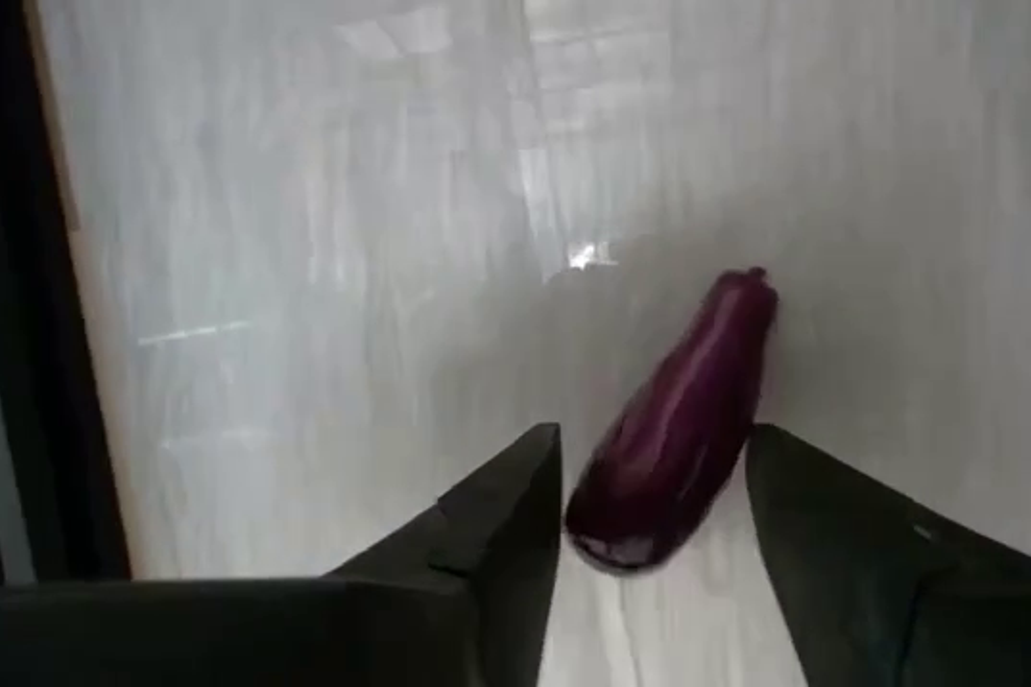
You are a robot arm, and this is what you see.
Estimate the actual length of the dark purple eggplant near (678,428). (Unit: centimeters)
5.5 cm end to end.
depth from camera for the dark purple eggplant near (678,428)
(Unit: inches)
I'd estimate 3.8 in.
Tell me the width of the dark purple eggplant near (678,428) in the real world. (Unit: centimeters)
roughly 1.9 cm
